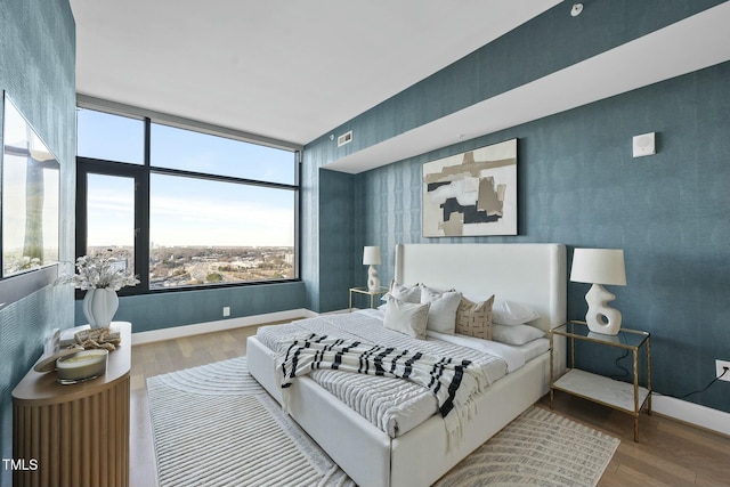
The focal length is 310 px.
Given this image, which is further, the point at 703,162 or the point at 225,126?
the point at 225,126

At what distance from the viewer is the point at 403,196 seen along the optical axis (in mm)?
4371

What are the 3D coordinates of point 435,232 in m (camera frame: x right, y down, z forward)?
(0.88, -0.14, 3.85)

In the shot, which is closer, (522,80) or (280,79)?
(522,80)

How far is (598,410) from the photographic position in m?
2.35

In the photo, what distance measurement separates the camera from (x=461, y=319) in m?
2.68

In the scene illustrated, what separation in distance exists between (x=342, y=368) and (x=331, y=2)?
99.1 inches

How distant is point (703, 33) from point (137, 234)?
17.5ft

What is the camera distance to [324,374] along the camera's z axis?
1.96 metres

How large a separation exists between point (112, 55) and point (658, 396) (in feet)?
17.3

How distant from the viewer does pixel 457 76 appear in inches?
109

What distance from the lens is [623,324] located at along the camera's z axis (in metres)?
2.47

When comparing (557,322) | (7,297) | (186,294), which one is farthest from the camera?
(186,294)

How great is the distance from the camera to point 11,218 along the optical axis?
3.80 feet

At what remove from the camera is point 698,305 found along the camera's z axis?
7.02ft

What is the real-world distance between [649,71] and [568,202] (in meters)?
1.04

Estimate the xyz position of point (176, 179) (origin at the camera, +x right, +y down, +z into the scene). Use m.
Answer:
(-2.56, -0.87, 4.16)

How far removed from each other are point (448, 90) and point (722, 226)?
222 cm

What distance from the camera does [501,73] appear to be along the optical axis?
8.04 ft

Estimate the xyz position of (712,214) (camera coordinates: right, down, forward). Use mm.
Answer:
(2355, -193, 2084)

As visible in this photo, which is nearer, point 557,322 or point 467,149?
point 557,322

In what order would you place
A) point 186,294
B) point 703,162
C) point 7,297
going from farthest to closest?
point 186,294, point 703,162, point 7,297

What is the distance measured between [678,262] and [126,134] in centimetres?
563
